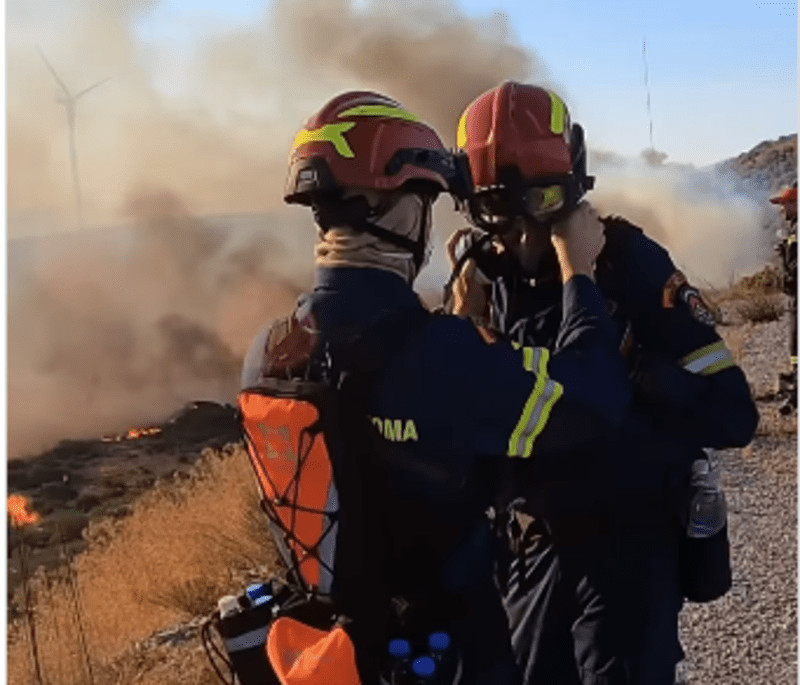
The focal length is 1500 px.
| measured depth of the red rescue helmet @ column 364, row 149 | 7.8 feet |
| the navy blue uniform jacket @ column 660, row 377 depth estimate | 8.3 feet |
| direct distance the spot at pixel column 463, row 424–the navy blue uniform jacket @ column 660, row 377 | 1.4 feet |
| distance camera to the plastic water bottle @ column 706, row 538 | 8.9 feet |
